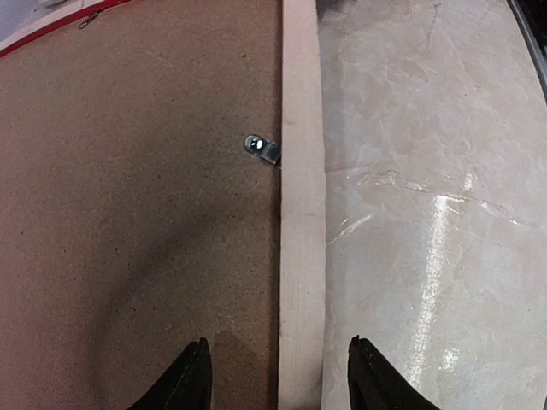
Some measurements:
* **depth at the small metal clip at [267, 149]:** 16 cm.
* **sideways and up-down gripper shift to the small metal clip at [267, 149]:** Left by 0 cm, up by 4 cm.
